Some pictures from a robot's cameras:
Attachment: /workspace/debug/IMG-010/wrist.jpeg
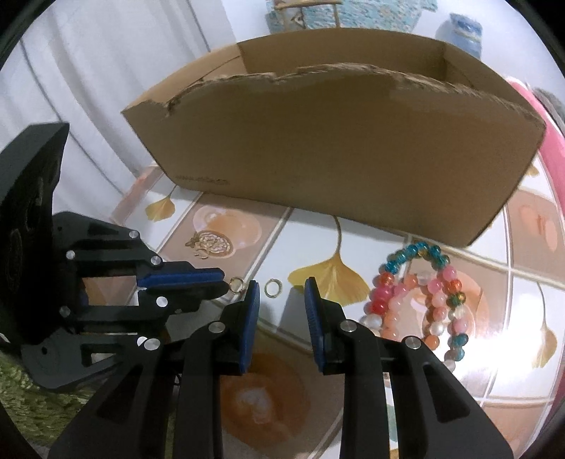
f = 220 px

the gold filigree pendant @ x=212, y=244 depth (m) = 0.17
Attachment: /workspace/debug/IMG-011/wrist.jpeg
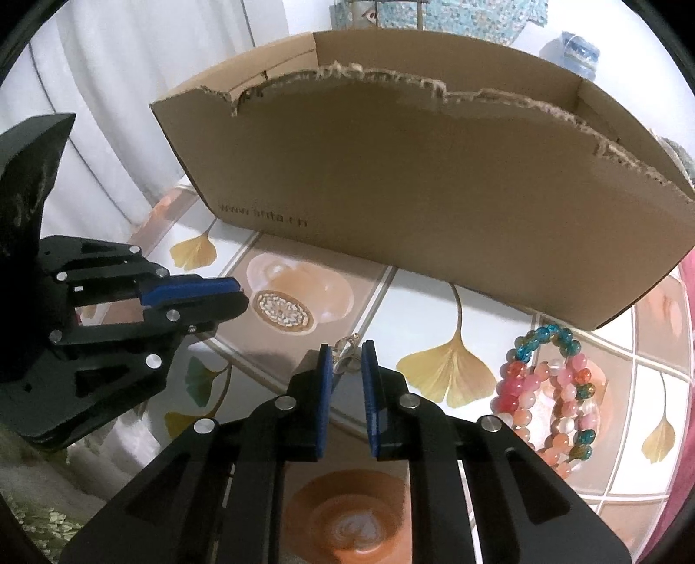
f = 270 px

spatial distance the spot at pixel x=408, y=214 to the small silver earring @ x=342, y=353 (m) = 0.07
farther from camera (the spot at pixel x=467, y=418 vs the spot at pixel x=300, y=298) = spot at pixel x=300, y=298
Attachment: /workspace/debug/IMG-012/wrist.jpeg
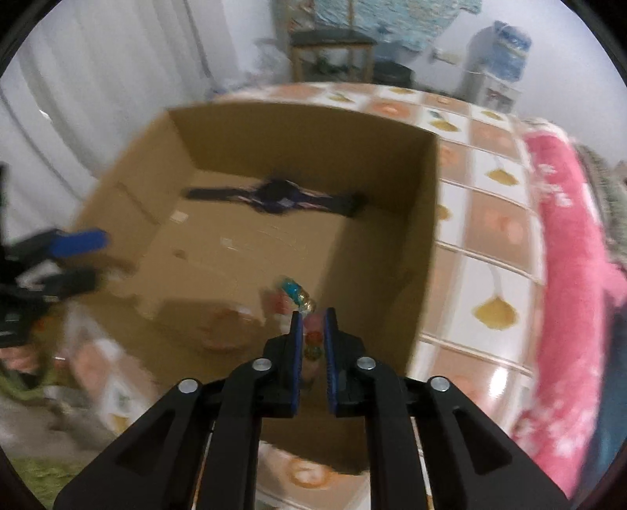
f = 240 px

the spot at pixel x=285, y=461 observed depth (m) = 0.15
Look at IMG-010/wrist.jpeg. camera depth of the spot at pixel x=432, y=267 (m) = 0.12
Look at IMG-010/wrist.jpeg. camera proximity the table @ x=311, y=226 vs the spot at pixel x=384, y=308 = spot at pixel x=384, y=308
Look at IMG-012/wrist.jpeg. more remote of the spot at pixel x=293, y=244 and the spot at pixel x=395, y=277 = spot at pixel x=293, y=244
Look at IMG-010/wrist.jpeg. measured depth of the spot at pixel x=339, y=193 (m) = 0.13
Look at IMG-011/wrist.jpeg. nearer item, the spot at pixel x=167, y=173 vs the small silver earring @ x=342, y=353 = small silver earring @ x=342, y=353
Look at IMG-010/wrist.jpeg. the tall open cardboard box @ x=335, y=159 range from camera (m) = 0.11
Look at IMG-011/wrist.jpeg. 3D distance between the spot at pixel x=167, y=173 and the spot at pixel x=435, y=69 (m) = 1.20
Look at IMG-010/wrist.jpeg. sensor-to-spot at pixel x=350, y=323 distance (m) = 0.08
